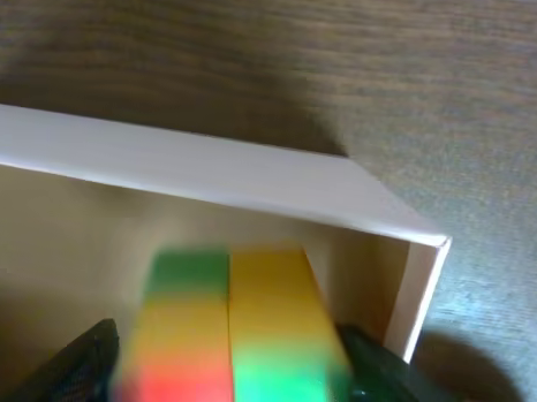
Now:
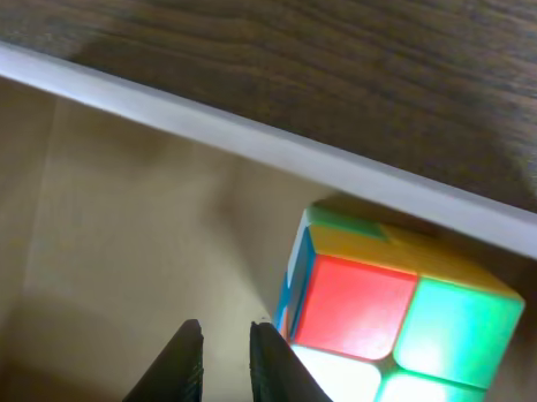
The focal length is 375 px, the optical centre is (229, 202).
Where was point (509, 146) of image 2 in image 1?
[308, 111]
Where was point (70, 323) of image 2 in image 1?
[27, 301]
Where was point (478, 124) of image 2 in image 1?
[282, 98]
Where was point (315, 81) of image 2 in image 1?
[159, 86]
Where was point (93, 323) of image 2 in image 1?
[44, 297]
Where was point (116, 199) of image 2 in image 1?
[39, 200]
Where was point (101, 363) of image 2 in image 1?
[57, 328]
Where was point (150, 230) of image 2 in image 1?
[68, 219]
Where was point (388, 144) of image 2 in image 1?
[223, 124]
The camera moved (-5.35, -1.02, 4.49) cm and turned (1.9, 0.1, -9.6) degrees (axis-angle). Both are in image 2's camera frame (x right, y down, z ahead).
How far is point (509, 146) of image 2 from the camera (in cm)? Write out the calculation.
Same point in image 1: (308, 111)
Lens distortion: small
Without the rotation = (308, 111) rotated by (-1.9, -0.1, 9.6) degrees = (320, 138)
Disparity in x = 320 - 509 = -189 px
Pixels from centre = 320 - 229 = 91 px
Depth = (focal length * move right - pixels from centre * move ahead) / disparity = (375 * (-5.35) - 91 * 4.49) / (-189) = (-2006.25 - 408.59) / (-189) = -2414.84 / (-189) = 12.8 cm
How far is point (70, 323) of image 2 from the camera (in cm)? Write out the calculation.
Same point in image 1: (27, 301)
Lens distortion: small
Without the rotation = (27, 301) rotated by (-1.9, -0.1, 9.6) degrees = (10, 279)
Disparity in x = 10 - 70 = -60 px
Pixels from centre = 10 - 229 = -219 px
Depth = (focal length * move right - pixels from centre * move ahead) / disparity = (375 * (-5.35) - (-219) * 4.49) / (-60) = (-2006.25 - (-983.31)) / (-60) = -1022.94 / (-60) = 17.0 cm
